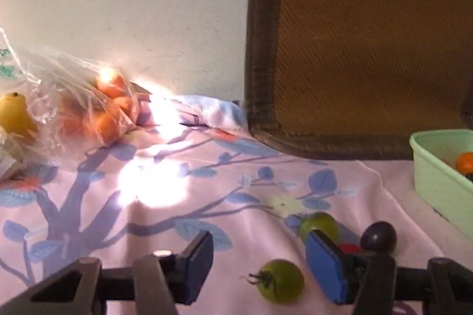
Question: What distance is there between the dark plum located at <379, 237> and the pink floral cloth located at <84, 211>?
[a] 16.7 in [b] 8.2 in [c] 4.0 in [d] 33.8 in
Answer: b

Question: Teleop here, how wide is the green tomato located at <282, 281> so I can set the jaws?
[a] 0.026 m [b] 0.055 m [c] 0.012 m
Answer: a

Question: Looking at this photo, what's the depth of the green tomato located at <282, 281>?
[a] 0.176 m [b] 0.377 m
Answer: a

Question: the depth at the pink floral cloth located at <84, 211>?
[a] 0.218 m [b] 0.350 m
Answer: a

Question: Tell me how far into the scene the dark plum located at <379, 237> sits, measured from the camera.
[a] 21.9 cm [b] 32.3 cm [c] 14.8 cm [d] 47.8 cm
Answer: a

